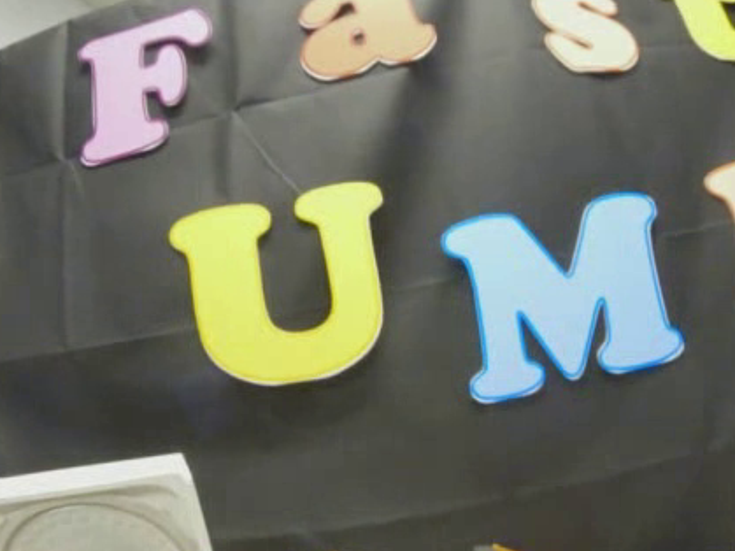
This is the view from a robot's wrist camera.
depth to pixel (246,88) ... 39 inches
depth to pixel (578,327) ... 33 inches
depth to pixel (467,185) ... 35 inches
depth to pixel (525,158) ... 35 inches
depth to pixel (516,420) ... 32 inches
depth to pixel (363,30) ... 38 inches
